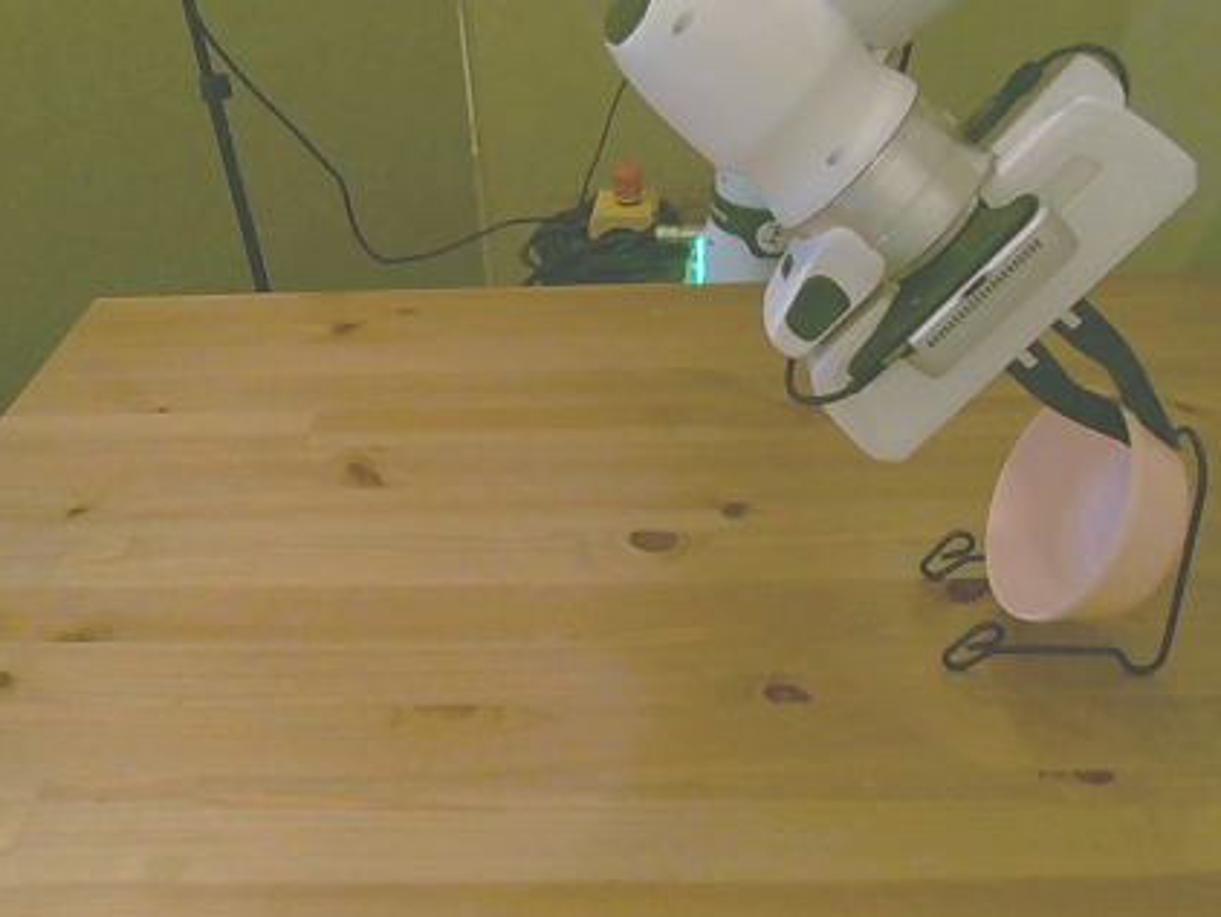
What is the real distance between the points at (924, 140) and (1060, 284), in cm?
9.9
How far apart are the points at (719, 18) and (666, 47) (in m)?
0.025
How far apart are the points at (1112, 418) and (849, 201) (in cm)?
18.0
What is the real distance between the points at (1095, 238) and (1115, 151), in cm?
3.9
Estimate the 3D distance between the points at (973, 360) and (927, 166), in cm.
10.4
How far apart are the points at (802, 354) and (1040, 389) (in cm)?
12.0
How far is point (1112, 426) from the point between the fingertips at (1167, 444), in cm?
3.6
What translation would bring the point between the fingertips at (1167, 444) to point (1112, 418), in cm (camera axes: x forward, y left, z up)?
-1.3, 3.3, 1.3
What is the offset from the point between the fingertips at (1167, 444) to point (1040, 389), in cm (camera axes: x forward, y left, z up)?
-1.5, 6.9, 2.8
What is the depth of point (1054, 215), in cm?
51.6
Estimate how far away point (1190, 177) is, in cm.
50.4
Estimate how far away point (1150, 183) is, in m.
0.506
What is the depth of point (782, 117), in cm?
48.6
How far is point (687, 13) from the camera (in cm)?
47.8
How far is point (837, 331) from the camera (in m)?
0.531
